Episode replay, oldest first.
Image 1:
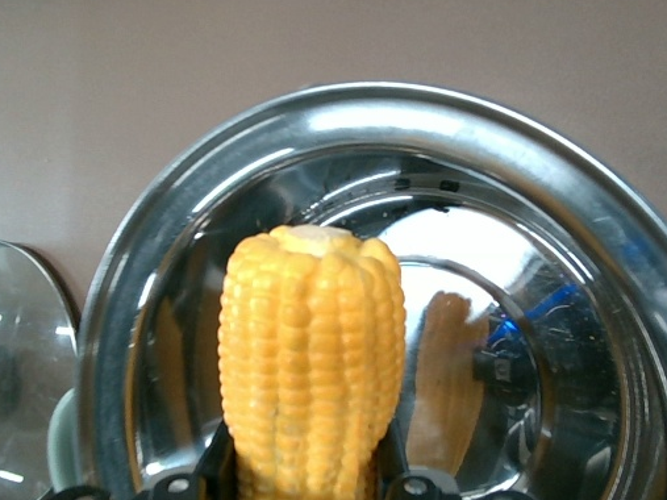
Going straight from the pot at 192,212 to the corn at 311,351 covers 11.4 cm.
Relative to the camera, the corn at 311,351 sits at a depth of 11.3 cm.
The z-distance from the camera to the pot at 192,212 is 20.8 cm.
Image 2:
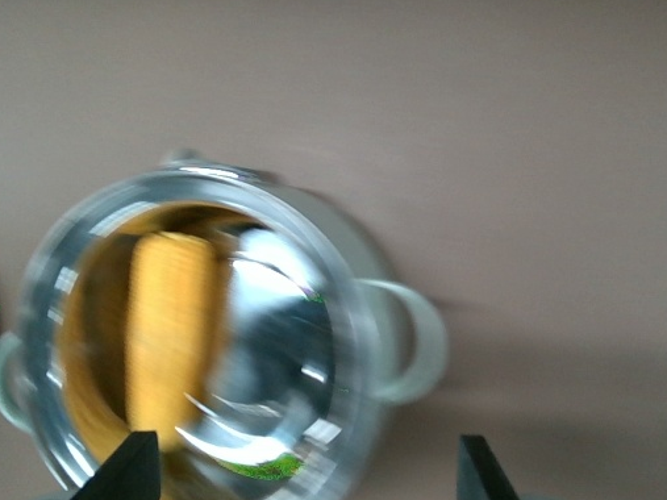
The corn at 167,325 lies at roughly 35.8 cm from the camera.
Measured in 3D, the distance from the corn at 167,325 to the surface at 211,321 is 3.1 cm.
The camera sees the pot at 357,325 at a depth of 28.8 cm.
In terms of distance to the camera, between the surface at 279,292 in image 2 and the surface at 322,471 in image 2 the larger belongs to the surface at 279,292 in image 2.
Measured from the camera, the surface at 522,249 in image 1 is 21.7 cm away.
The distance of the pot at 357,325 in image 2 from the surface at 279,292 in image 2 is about 10.3 cm.
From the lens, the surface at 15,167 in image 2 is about 49.9 cm away.
